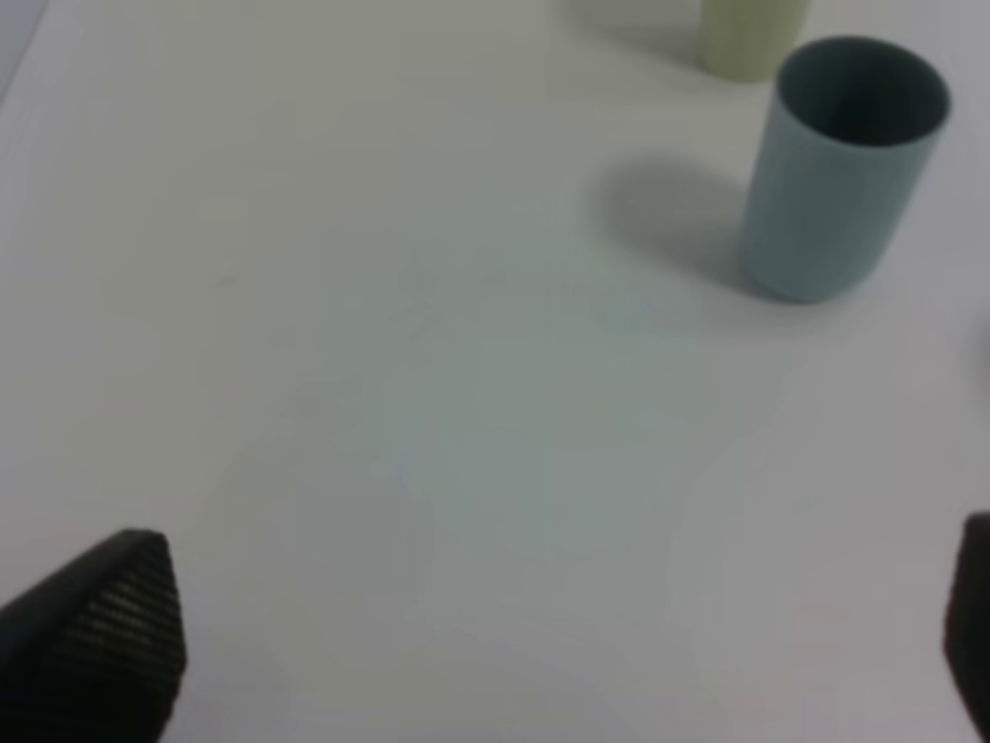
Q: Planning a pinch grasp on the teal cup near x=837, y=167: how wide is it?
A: Something like 2.6 inches.
